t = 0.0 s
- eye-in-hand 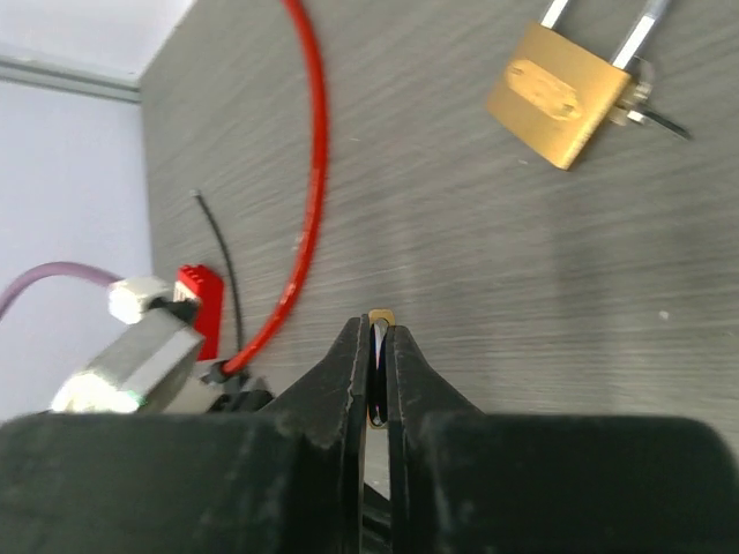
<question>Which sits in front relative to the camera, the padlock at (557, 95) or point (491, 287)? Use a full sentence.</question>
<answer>Looking at the padlock at (557, 95) and point (491, 287), the camera sits closer to the padlock at (557, 95).</answer>
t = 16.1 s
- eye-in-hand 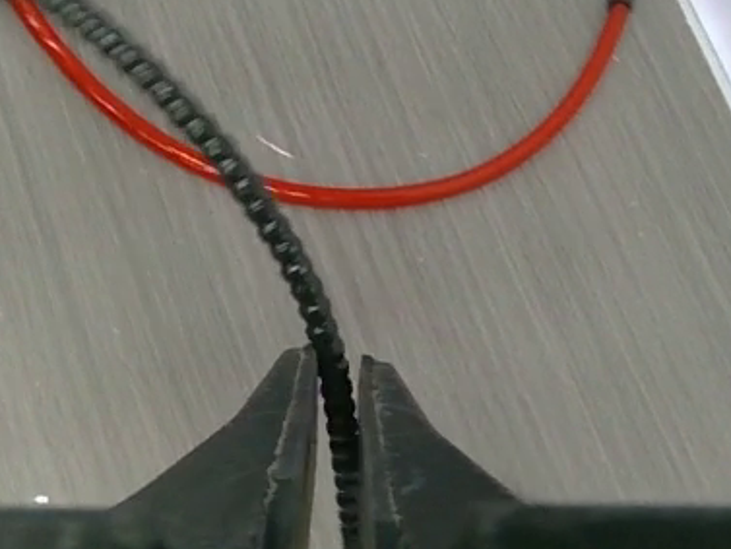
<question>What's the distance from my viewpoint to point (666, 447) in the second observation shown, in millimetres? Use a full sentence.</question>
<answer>The camera depth at point (666, 447) in the second observation shown is 525 mm.</answer>
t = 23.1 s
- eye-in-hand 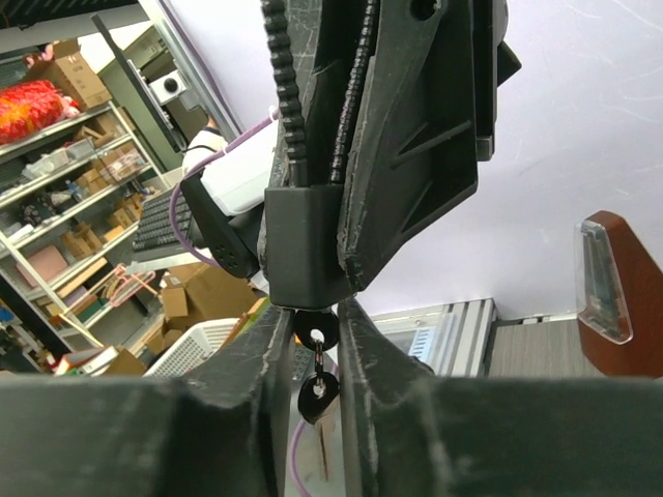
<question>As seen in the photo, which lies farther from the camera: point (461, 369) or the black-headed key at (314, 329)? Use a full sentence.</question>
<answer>For point (461, 369) versus the black-headed key at (314, 329), the deeper object is point (461, 369).</answer>
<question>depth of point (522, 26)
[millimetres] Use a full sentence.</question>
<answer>The camera sees point (522, 26) at a depth of 553 mm.</answer>
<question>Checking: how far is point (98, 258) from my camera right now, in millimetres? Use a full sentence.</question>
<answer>The camera sees point (98, 258) at a depth of 3804 mm.</answer>
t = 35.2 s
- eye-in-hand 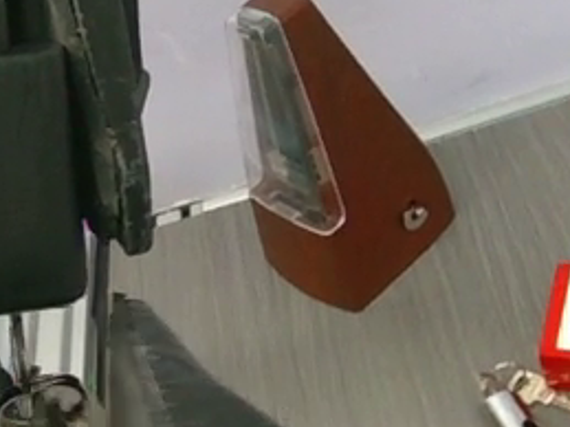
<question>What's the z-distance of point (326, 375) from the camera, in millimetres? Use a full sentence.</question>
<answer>The distance from the camera to point (326, 375) is 610 mm.</answer>
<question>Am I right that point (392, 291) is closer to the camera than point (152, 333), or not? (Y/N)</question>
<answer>N</answer>
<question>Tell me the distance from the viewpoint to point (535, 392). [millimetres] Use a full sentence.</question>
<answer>Point (535, 392) appears at a camera distance of 562 mm.</answer>
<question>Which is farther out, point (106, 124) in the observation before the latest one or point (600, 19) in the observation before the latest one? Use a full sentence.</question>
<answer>Comparing point (106, 124) in the observation before the latest one with point (600, 19) in the observation before the latest one, the object at greater depth is point (106, 124) in the observation before the latest one.</answer>
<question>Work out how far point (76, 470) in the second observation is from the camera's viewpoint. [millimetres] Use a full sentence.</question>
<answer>As far as I can tell, point (76, 470) in the second observation is 443 mm from the camera.</answer>
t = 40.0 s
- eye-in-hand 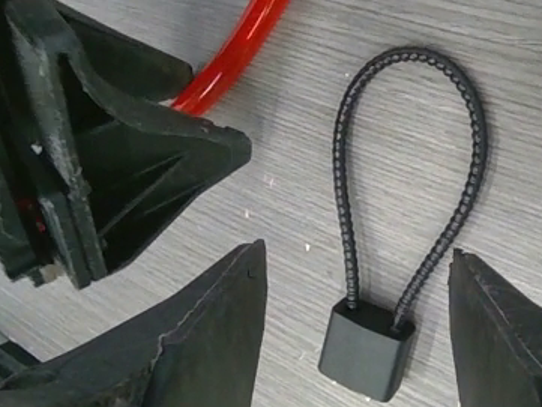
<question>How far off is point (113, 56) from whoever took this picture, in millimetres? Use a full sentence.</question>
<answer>From the lens, point (113, 56) is about 263 mm away.</answer>
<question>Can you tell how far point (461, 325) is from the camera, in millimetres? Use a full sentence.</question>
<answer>The distance from the camera to point (461, 325) is 119 mm.</answer>
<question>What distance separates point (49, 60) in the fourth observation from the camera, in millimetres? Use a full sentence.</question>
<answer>From where the picture was taken, point (49, 60) in the fourth observation is about 113 mm away.</answer>
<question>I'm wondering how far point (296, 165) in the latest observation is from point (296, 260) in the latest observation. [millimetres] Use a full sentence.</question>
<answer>The straight-line distance between point (296, 260) in the latest observation and point (296, 165) in the latest observation is 44 mm.</answer>
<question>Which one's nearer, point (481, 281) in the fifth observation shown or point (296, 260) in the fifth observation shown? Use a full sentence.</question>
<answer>From the camera's viewpoint, the closer of point (481, 281) in the fifth observation shown and point (296, 260) in the fifth observation shown is point (481, 281) in the fifth observation shown.</answer>
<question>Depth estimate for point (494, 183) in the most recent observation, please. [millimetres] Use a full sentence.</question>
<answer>The estimated depth of point (494, 183) in the most recent observation from the camera is 223 mm.</answer>
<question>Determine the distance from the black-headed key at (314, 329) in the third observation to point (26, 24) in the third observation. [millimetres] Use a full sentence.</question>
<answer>Going straight from the black-headed key at (314, 329) in the third observation to point (26, 24) in the third observation covers 4951 mm.</answer>
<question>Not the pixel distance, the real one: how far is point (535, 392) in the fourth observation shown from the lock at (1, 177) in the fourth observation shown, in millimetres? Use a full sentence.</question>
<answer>From point (535, 392) in the fourth observation shown to the lock at (1, 177) in the fourth observation shown it is 491 mm.</answer>
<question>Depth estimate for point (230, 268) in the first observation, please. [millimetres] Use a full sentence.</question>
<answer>The photo places point (230, 268) in the first observation at a depth of 567 mm.</answer>
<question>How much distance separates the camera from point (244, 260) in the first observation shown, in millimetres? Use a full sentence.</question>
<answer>Looking through the camera, point (244, 260) in the first observation shown is about 540 mm away.</answer>
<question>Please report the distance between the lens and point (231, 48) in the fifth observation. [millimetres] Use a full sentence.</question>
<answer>In camera coordinates, point (231, 48) in the fifth observation has a depth of 271 mm.</answer>
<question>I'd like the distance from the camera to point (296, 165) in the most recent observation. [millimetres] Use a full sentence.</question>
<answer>The estimated depth of point (296, 165) in the most recent observation from the camera is 277 mm.</answer>
